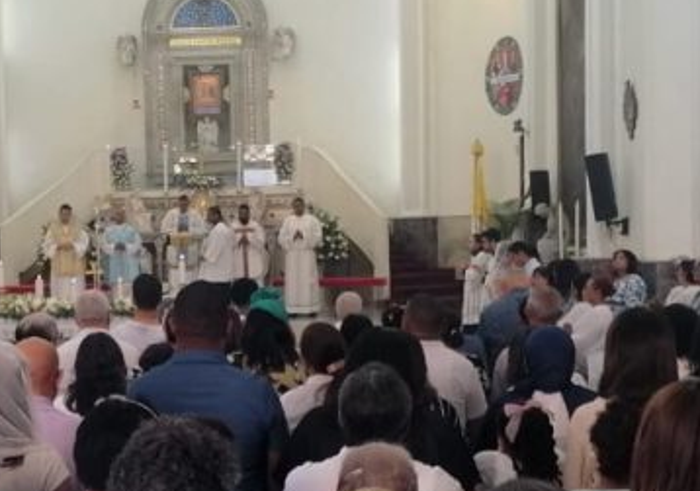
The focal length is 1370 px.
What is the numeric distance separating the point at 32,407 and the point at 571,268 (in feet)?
22.4

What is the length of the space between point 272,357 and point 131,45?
1857cm

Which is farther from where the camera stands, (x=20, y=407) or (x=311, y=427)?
(x=311, y=427)

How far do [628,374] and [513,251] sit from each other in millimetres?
8148

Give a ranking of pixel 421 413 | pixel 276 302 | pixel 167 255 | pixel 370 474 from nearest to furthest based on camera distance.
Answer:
pixel 370 474 < pixel 421 413 < pixel 276 302 < pixel 167 255

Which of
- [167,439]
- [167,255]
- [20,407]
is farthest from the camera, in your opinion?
[167,255]

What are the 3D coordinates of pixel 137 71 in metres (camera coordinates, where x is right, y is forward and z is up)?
(-3.81, 24.52, 3.12)

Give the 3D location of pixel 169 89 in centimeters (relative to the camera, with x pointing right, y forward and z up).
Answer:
(-323, 2442, 279)

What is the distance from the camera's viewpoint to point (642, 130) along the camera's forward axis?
14.1 meters

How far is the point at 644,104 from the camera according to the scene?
14.1 meters

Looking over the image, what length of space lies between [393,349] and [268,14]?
2038 centimetres

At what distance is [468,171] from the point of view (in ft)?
75.2

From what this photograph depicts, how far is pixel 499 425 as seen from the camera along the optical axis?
561cm

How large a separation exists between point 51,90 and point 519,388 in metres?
19.5

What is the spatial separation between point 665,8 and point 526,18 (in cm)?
609

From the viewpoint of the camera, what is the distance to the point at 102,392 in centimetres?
497

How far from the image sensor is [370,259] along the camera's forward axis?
890 inches

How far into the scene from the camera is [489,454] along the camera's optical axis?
522cm

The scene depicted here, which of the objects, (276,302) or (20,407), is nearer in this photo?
(20,407)

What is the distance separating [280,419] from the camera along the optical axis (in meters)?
4.76

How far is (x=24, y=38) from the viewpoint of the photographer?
2385 centimetres

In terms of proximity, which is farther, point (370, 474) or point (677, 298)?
point (677, 298)

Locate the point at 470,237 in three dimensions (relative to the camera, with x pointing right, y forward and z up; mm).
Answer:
(1933, 22502, 117)
